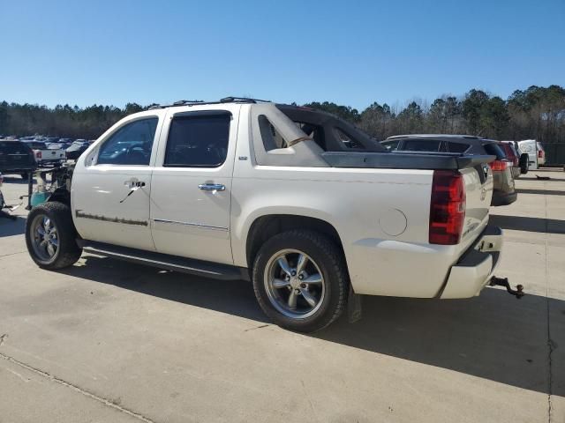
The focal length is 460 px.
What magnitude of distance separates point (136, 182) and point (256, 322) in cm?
180

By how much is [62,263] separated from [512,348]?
4.72 meters

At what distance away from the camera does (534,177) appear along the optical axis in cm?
2289

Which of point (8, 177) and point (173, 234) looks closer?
point (173, 234)

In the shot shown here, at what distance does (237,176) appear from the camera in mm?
3863

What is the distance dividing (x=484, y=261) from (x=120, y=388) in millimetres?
2639

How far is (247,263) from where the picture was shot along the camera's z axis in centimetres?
397

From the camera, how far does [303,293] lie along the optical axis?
12.2 ft

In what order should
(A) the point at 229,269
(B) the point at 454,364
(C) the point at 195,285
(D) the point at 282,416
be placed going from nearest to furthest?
(D) the point at 282,416
(B) the point at 454,364
(A) the point at 229,269
(C) the point at 195,285

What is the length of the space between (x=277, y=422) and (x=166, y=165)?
2.63 m

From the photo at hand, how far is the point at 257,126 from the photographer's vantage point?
3961mm

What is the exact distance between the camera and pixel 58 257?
5.29 metres

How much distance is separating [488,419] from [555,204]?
1145cm

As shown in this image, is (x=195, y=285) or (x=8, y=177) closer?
(x=195, y=285)

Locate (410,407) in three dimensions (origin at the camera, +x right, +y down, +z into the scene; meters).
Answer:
(0.78, 1.19, 2.77)

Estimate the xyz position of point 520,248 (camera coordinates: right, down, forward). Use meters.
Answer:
(3.59, 0.55, 6.91)

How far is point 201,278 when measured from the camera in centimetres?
525

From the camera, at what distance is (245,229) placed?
12.5 feet

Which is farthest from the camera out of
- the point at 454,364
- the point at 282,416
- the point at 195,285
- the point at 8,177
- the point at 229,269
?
the point at 8,177

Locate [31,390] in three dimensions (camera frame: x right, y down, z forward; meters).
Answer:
(-1.60, 1.15, 2.92)

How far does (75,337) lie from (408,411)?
2.61 meters

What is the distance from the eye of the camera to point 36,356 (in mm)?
3377

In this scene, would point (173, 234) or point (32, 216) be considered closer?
point (173, 234)
